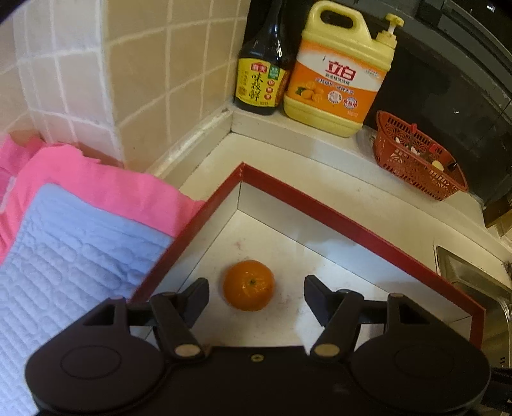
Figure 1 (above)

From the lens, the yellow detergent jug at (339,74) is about 0.290 m away.
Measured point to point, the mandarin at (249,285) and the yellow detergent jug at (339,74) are 0.321 m apart.
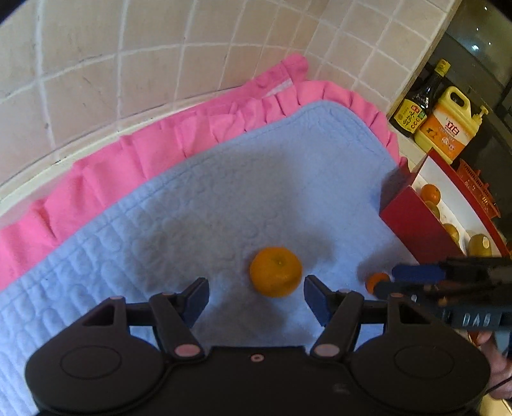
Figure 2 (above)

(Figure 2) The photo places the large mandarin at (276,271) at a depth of 0.165 m.
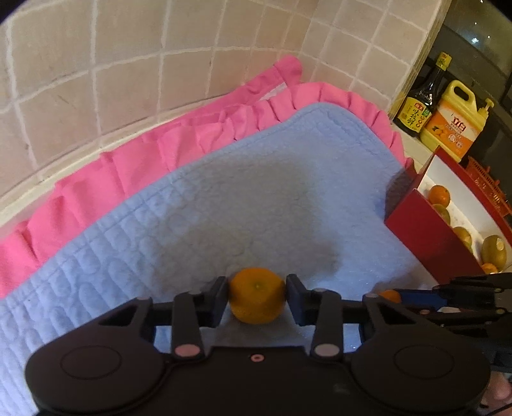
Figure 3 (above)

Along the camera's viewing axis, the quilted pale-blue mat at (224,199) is 0.218 m out.
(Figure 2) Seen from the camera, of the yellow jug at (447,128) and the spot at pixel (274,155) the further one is the yellow jug at (447,128).
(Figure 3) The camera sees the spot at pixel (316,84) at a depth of 0.343 m.
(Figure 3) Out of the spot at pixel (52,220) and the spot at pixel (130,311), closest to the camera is the spot at pixel (130,311).
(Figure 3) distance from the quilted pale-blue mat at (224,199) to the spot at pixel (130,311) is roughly 0.148 m
